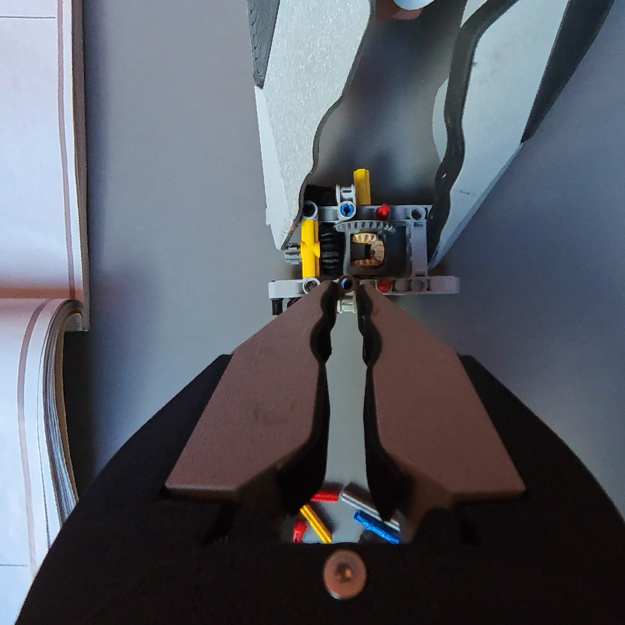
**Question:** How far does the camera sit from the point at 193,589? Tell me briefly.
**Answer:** Around 49 millimeters.

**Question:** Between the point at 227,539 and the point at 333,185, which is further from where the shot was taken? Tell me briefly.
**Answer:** The point at 333,185 is the farther one.

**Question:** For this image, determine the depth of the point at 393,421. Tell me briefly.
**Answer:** The camera is 75 millimeters from the point at 393,421.

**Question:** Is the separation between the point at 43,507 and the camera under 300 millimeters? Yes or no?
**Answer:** Yes.

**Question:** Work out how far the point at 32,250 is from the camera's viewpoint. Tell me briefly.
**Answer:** 174 millimeters.

